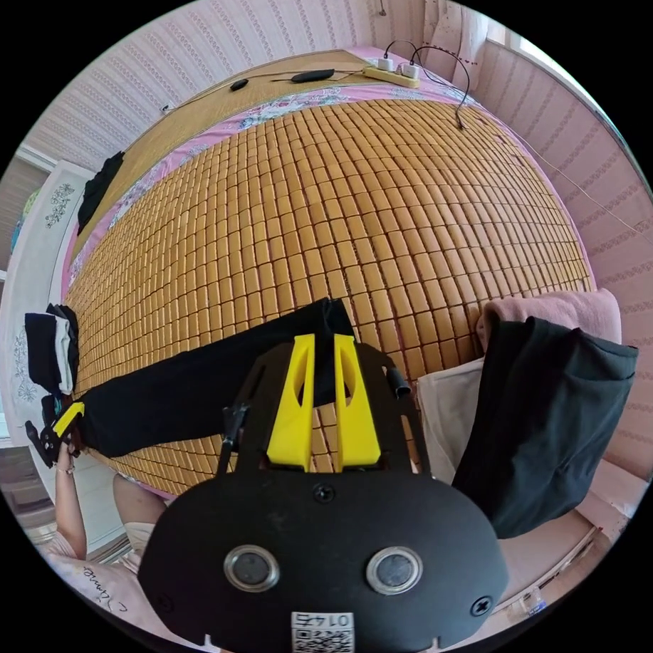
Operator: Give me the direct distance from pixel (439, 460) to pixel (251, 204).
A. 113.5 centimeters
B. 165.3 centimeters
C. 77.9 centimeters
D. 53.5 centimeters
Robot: D
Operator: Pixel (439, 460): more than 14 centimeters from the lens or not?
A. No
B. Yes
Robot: B
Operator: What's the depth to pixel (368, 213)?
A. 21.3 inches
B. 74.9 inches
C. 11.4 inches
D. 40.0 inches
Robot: C
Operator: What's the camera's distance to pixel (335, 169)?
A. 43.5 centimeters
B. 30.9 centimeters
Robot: B
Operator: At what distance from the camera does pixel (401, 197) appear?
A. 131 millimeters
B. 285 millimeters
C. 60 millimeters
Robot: B
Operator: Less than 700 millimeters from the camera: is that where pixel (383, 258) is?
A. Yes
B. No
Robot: A
